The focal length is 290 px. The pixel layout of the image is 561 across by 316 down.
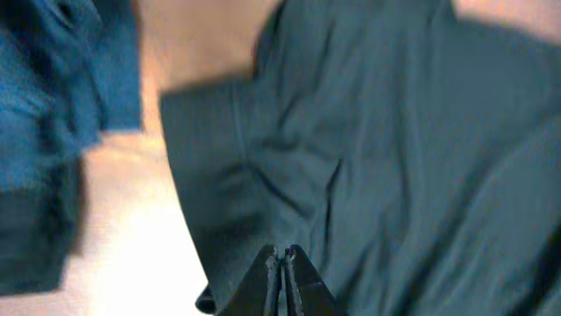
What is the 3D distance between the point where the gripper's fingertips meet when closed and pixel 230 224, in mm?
147

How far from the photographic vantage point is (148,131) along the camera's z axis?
0.24 metres

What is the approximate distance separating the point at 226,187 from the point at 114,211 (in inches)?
3.65

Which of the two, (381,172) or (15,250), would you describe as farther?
(381,172)

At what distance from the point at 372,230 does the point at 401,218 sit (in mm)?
36

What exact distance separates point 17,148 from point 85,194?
7.6 centimetres

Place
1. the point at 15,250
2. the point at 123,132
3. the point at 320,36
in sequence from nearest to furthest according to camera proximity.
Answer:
the point at 15,250 < the point at 123,132 < the point at 320,36

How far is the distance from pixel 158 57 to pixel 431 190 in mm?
304

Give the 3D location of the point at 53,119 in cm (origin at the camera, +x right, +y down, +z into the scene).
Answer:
(-14.7, -2.5, 18.1)

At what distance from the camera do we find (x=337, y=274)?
28.5cm

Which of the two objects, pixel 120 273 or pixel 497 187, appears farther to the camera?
pixel 497 187

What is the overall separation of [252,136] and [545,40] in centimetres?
39.3

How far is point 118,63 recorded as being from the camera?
215mm

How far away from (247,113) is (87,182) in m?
0.14

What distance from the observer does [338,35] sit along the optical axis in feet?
0.92

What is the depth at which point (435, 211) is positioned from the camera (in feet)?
1.03

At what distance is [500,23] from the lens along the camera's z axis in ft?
1.10

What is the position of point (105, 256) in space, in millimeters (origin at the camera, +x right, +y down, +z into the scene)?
(-145, 80, 231)

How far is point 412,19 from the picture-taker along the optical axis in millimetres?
304

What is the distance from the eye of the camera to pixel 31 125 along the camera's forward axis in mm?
162

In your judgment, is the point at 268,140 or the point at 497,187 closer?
the point at 268,140

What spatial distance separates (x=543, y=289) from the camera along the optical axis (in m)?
0.34

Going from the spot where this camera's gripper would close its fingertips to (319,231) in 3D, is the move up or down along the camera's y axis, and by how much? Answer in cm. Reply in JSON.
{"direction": "down", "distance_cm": 3.7}

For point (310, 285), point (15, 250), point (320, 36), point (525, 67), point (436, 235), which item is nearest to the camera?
point (310, 285)

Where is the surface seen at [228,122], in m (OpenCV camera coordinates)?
(-0.049, -0.032, 0.255)

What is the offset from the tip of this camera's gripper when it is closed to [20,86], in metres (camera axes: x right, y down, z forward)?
(-0.138, -0.072, 0.054)

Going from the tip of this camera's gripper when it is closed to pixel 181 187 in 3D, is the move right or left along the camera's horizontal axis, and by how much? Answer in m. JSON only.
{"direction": "left", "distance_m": 0.086}
